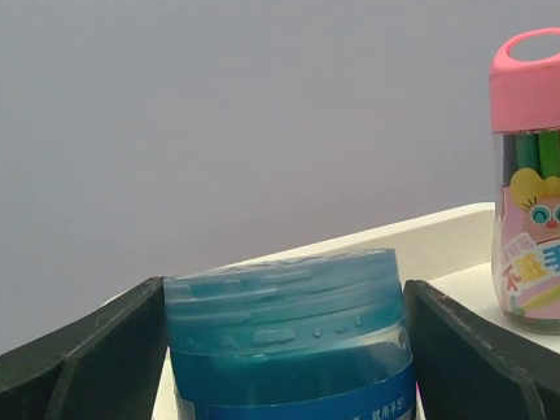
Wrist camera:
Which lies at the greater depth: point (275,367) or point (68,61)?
Point (68,61).
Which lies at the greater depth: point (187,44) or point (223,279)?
Point (187,44).
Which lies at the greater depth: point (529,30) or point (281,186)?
Point (529,30).
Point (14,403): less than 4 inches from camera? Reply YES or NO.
YES.
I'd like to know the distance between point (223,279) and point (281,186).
About 8.1 inches.
